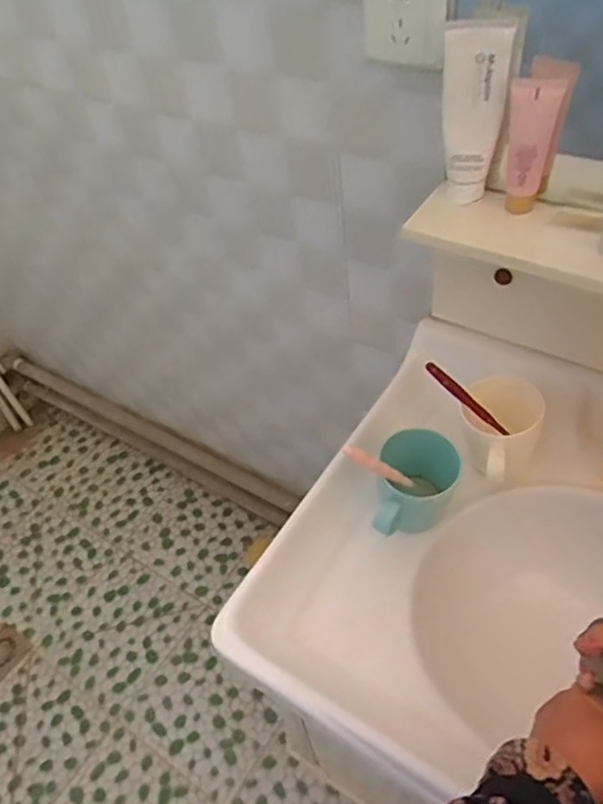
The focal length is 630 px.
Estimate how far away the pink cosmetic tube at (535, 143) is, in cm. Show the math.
Opposite edges: (539, 78), (528, 212)
Actual span ≈ 12.4 cm
Apparent span = √((539 − 528)² + (212 − 78)²) = 134 px
Distance = focal length × actual span ÷ apparent span = 630 × 12.4 ÷ 134 = 58.3 cm
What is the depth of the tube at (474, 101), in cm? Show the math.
Opposite edges: (479, 21), (467, 204)
Actual span ≈ 17.1 cm
Apparent span = √((479 − 467)² + (204 − 21)²) = 183 px
Distance = focal length × actual span ÷ apparent span = 630 × 17.1 ÷ 183 = 58.9 cm
